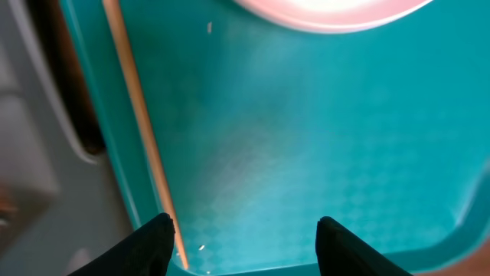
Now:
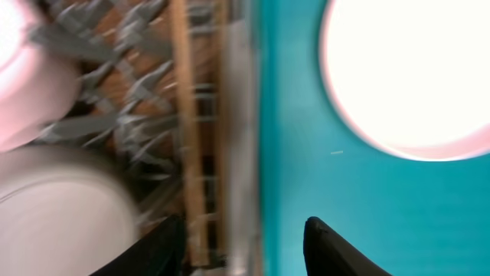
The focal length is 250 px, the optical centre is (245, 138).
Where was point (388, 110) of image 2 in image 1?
out of view
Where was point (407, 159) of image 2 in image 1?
[316, 37]
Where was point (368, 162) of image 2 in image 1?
[259, 42]
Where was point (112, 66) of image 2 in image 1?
out of view
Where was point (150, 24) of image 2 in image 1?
out of view
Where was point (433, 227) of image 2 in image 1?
[349, 134]
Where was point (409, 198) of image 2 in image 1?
[319, 96]
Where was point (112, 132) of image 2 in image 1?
out of view
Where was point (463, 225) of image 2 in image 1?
[384, 128]
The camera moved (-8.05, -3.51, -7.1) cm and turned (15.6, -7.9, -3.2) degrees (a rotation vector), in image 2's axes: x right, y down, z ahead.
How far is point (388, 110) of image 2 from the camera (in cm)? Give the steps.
Same point in image 1: out of view, so can't triangulate
Estimated depth ~ 20.8 cm
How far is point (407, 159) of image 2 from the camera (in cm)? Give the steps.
Same point in image 1: (316, 37)
Lens distortion: small
Corrected for the turn = (316, 37) rotated by (-15.6, 7.9, 3.2) degrees = (353, 112)
Shift in x = 353 - 407 = -54 px
Pixels from centre = 353 - 245 = 108 px
Depth = (focal length * move right - pixels from centre * move ahead) / shift = (250 * (-8.05) - 108 * (-7.1)) / (-54) = (-2012.5 - (-766.8)) / (-54) = -1245.7 / (-54) = 23.1 cm
